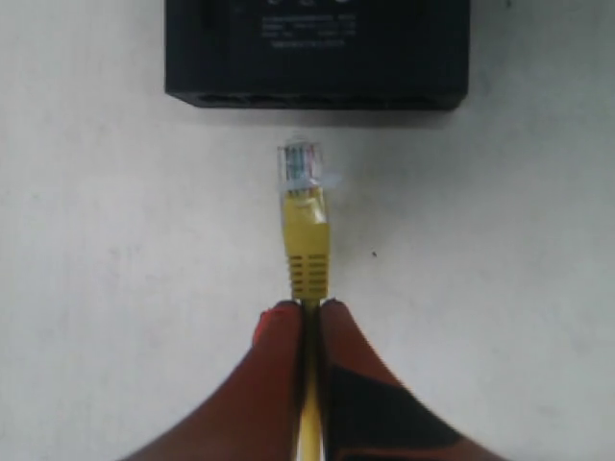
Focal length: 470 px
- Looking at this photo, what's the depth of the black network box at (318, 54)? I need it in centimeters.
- around 12.2 cm
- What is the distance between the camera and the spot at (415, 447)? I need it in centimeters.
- around 6.1 cm
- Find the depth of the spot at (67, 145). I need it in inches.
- around 6.4 in
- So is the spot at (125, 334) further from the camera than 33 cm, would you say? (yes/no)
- no
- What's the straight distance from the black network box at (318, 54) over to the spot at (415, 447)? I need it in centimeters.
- around 9.4 cm
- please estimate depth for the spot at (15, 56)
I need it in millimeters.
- around 164 mm
